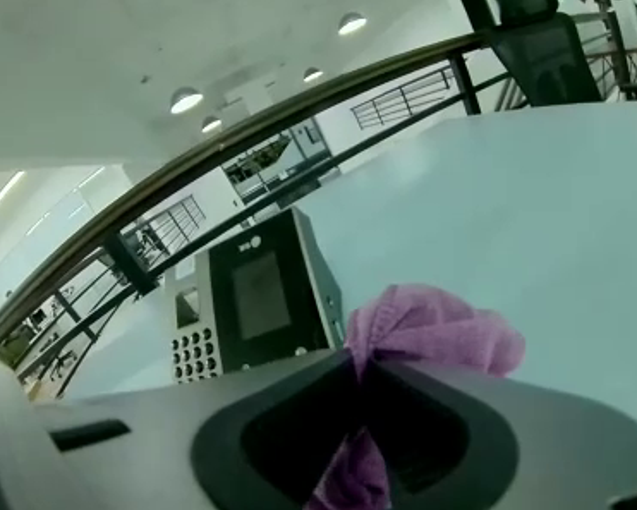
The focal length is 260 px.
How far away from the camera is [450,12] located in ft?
8.544

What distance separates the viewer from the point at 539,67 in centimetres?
62.7

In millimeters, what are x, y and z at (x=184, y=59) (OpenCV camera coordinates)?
(-2217, -2943, 3224)

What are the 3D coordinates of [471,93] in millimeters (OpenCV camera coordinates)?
(607, -649, 807)

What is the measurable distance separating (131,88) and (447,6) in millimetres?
4943

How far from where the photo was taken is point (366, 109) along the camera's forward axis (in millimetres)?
5579

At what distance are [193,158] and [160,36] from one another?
364.3 centimetres

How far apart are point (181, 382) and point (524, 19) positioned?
1.443 meters

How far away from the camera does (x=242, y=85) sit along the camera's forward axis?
4.758 metres

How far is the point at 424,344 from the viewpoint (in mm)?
100

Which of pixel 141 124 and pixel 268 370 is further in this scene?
pixel 141 124

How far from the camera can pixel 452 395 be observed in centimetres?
6.8

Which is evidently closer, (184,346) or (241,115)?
(184,346)

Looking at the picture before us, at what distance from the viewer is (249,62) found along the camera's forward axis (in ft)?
13.759

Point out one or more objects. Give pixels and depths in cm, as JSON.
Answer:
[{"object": "black office chair", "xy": [536, 30], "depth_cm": 57.6}]

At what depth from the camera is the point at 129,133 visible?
12.038ft

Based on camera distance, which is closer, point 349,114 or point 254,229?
point 254,229

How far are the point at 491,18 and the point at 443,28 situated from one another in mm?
927
